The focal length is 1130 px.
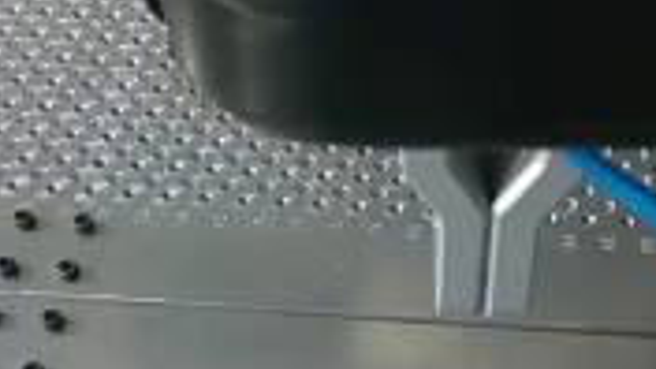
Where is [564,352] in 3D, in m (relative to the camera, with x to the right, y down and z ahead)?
(0.111, 0.079, 0.523)

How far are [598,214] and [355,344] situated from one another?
0.492ft

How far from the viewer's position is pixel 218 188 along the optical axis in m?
0.599

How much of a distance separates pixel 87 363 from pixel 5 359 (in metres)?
0.038

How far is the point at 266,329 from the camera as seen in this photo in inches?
21.16

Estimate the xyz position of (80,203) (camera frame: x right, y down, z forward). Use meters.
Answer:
(-0.128, 0.010, 0.595)

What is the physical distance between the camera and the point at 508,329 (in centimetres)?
53.3

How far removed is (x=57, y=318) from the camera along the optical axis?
1.776 ft

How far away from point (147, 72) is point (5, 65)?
0.081 metres

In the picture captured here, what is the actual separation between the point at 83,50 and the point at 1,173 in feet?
0.334

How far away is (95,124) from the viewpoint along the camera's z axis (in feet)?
2.080

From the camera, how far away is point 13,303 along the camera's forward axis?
1.812ft

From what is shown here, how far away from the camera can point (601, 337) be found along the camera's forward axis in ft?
1.732

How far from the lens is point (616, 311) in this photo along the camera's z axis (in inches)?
21.17

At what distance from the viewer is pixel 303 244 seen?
57.3cm

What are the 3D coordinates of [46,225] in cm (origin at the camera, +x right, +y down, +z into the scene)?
(-14.2, 2.1, 58.5)

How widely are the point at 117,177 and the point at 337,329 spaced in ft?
0.506
